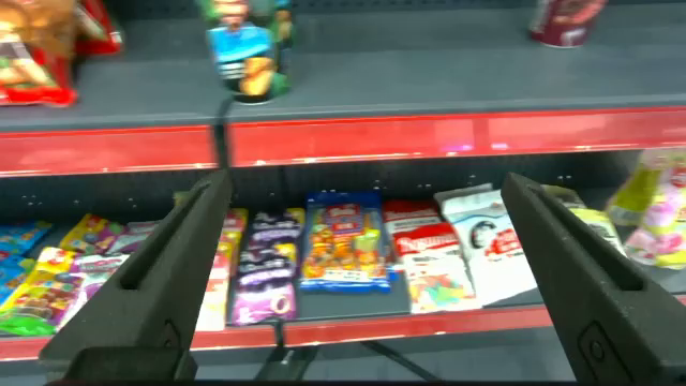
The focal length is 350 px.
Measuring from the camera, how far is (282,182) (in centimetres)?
76.9

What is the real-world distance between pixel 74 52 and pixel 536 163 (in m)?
0.859

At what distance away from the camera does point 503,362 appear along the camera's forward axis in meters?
0.959

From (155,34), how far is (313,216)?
0.417 metres

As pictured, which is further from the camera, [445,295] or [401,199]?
[401,199]

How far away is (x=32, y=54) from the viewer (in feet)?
1.139

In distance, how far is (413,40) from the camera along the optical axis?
0.462 m

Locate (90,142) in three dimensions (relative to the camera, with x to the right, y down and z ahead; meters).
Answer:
(-0.234, -0.054, 0.325)

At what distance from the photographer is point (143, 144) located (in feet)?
1.066

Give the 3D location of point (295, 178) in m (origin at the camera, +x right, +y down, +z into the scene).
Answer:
(-0.101, -0.046, 0.761)

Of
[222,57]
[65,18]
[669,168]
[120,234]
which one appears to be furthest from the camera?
[120,234]

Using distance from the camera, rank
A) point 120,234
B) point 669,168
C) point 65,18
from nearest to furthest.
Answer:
point 65,18 < point 669,168 < point 120,234

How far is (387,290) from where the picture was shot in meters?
0.644

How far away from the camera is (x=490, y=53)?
1.406 ft

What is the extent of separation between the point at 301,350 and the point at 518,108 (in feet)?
2.722

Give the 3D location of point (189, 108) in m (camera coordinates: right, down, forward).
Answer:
(-0.146, -0.087, 0.334)

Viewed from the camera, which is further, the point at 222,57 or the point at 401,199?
the point at 401,199

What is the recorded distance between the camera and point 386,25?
504mm

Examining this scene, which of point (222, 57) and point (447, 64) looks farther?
point (447, 64)

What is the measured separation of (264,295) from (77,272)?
39.7 cm

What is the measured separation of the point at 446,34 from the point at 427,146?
0.228 meters

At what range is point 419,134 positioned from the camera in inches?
13.06

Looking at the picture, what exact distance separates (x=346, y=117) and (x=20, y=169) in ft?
1.037
